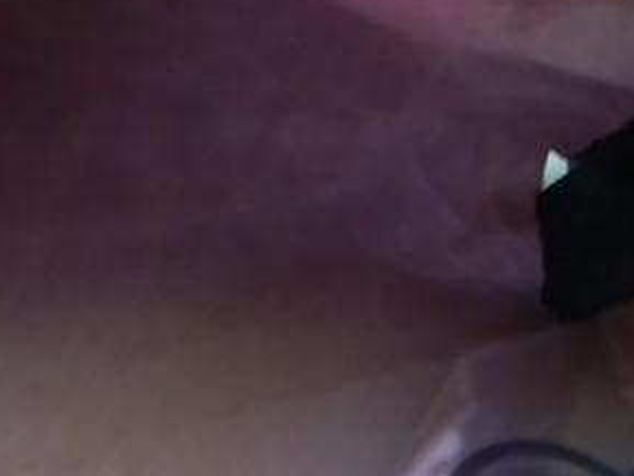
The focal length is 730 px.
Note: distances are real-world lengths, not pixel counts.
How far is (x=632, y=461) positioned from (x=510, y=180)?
0.117 ft

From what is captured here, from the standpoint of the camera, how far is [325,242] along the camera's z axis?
3.32 inches

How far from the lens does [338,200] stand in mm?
84

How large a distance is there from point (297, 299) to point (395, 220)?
1.5 cm

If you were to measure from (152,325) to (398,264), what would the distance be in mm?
29

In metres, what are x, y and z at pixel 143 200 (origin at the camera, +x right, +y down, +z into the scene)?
(-0.018, -0.004, 0.078)

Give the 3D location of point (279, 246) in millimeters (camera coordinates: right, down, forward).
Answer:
(-4, 1, 83)

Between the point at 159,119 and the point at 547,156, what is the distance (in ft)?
0.143

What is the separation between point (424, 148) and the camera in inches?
3.25

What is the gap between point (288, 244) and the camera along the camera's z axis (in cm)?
8.4

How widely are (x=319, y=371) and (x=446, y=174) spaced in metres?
0.027

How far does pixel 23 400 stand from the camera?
7.2 centimetres

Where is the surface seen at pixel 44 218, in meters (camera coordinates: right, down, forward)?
(-0.027, -0.002, 0.075)

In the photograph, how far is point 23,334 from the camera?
0.074 m

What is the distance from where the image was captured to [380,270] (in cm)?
8.5

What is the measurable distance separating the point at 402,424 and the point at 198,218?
1.25 inches

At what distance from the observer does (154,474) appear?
7.2 centimetres

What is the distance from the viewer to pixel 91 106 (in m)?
0.073
